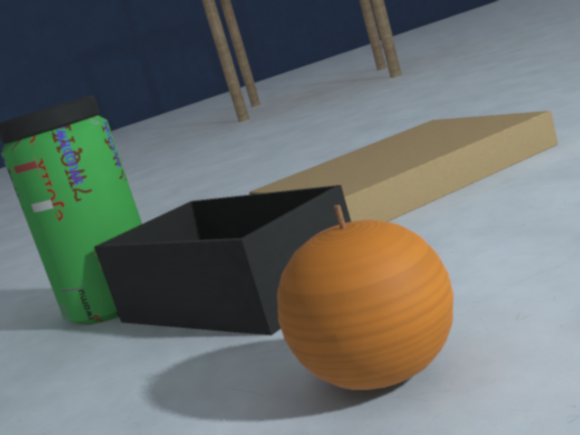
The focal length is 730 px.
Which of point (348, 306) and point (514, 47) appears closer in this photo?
point (348, 306)

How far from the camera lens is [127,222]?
518 millimetres

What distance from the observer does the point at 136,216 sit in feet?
1.745

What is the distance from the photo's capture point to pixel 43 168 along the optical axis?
0.488 m

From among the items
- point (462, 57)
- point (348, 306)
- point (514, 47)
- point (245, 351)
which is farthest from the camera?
point (462, 57)

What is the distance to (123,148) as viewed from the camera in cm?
206.3

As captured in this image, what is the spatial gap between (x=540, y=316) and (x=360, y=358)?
0.102 metres

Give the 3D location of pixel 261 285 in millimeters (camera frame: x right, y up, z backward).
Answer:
(-16, -38, -403)

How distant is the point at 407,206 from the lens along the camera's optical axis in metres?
0.569

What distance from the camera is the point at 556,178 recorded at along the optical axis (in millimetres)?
547

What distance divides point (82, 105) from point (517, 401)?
0.350 m

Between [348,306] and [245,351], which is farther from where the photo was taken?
[245,351]

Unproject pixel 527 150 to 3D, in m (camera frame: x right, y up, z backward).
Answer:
(0.201, 0.056, -0.627)

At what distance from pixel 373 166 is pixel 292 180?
0.082 meters

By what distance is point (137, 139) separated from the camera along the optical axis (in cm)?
226.2

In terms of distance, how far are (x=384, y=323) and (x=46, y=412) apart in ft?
0.688

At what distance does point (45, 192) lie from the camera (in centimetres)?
49.2
